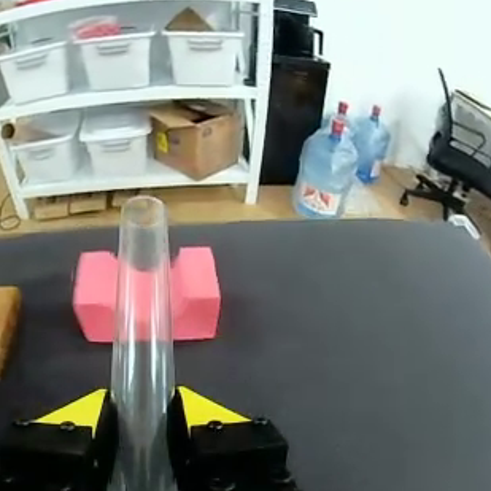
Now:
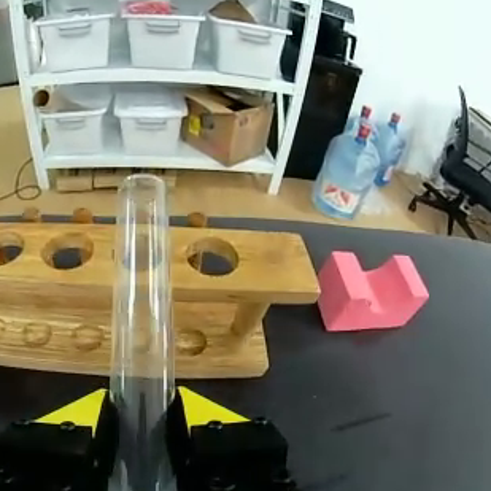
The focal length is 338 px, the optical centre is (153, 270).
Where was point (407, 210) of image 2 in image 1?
[398, 205]
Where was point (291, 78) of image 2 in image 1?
[252, 82]
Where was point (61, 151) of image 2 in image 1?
[35, 181]
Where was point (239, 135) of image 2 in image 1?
[204, 147]
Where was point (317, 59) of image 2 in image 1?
[280, 59]
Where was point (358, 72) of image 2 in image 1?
[326, 67]
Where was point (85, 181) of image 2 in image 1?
[61, 208]
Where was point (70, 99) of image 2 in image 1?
[39, 128]
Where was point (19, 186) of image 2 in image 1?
[1, 217]
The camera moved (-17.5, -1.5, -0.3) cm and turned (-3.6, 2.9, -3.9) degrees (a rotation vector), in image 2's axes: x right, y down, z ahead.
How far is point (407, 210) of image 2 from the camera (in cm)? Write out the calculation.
Same point in image 1: (398, 205)
Lens distortion: too large to triangulate
Depth by eye ≈ 157.0 cm
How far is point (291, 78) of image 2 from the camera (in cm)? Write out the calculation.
Same point in image 1: (252, 82)
Lens distortion: too large to triangulate
Depth by eye ≈ 117.9 cm
